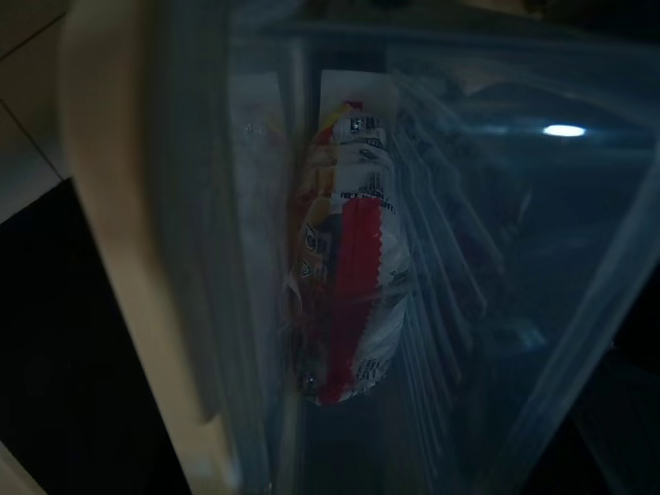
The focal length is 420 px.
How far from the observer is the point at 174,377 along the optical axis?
4.16 inches

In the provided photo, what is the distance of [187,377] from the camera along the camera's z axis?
0.395 feet

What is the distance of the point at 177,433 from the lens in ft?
0.344

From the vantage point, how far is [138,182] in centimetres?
16.2

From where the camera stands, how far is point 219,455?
129mm

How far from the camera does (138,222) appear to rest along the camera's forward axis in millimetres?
153
